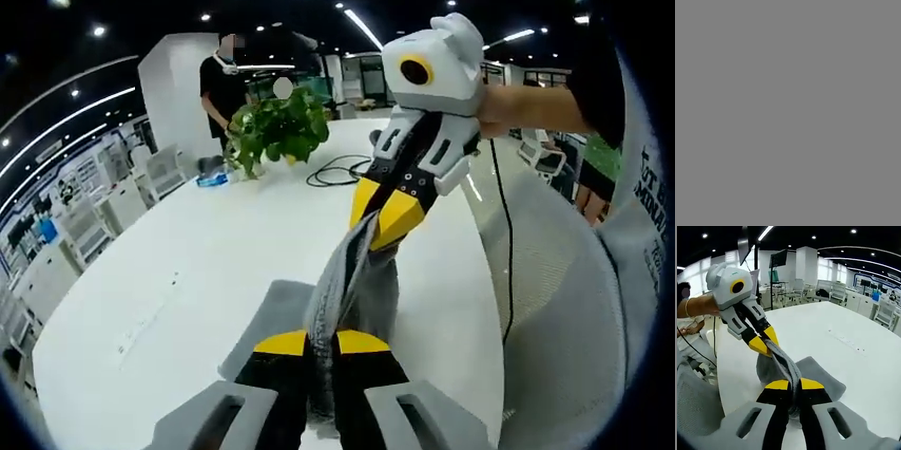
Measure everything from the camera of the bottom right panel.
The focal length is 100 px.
Range to the surface at (x=726, y=323)?
16.1cm
Please tell me the depth of the surface at (x=843, y=261) as seen from the camera.
415.1cm
Could you work out the distance between the surface at (x=726, y=323) and the surface at (x=858, y=394)?
40.7cm
how far away is the towel @ (x=817, y=373) from the camera in this shot
31.2cm
The surface at (x=843, y=261) is how far from the towel @ (x=817, y=373)?
719.0cm
distance camera the surface at (x=707, y=329)
212.6cm
Say the depth of the surface at (x=789, y=259).
385.0cm
Give me the range from the camera to the surface at (x=724, y=316).
15.3cm
